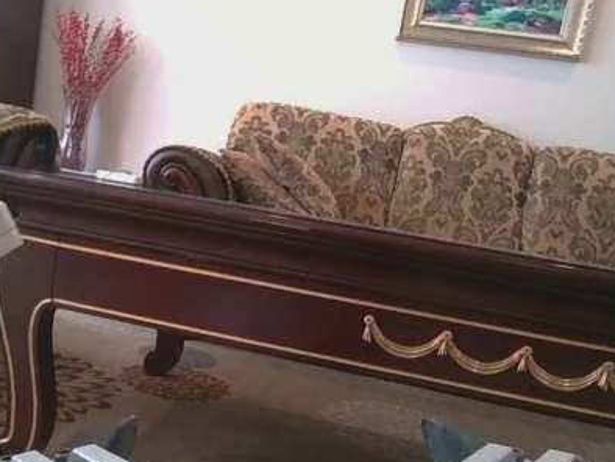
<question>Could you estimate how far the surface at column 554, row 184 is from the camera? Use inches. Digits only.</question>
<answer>100.2</answer>
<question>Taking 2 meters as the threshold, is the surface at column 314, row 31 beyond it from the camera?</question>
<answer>Yes.</answer>
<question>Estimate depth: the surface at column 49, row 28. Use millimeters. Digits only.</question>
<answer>3114</answer>
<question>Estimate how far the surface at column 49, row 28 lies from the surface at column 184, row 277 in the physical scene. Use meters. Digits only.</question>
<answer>2.709</answer>
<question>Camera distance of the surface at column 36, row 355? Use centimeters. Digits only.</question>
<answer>95.8</answer>
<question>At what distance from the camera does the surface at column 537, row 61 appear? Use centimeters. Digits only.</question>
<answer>285.8</answer>
